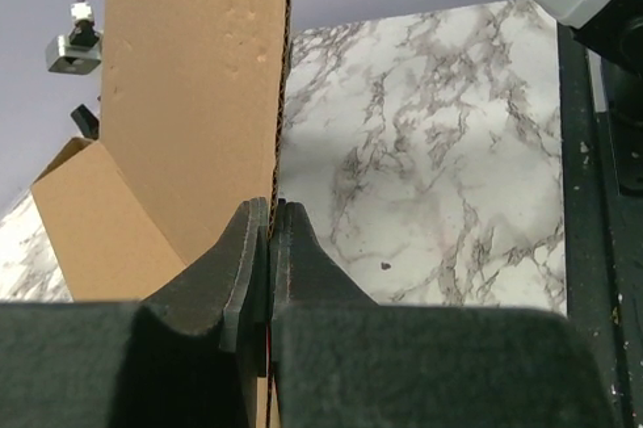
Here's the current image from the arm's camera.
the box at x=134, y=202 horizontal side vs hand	left
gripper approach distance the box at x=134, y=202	8.3cm
